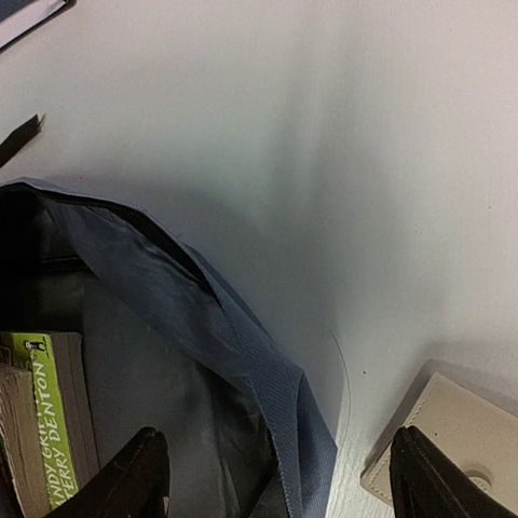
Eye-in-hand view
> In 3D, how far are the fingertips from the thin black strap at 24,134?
approximately 32.2 cm
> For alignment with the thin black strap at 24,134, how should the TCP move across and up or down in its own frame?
22.8 cm left, 7.1 cm up
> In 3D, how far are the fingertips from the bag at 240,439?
approximately 9.2 cm
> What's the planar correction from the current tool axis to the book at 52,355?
12.9 cm left, 3.5 cm down
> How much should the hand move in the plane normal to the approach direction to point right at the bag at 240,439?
2.5 cm left, 7.1 cm down
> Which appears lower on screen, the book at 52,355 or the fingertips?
the fingertips
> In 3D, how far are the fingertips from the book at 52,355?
approximately 15.1 cm
